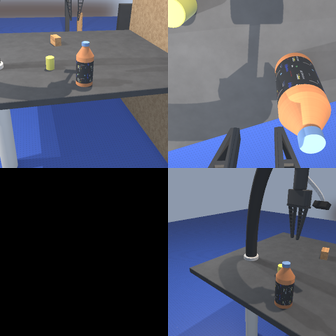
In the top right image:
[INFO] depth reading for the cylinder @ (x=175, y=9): 28 centimetres
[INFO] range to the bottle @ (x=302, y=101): 26 centimetres
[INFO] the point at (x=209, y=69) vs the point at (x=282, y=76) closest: the point at (x=282, y=76)
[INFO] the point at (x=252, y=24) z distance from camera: 35 centimetres
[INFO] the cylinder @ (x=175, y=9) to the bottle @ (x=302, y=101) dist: 20 centimetres
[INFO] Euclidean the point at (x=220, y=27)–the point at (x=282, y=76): 13 centimetres
